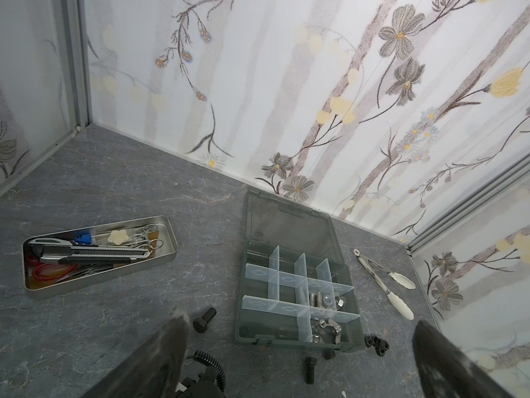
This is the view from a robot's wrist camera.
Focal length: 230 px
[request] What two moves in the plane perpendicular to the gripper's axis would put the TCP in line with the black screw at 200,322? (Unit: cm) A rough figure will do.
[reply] Left: 17cm and down: 27cm
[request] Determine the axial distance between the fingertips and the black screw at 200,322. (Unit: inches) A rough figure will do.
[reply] 8in
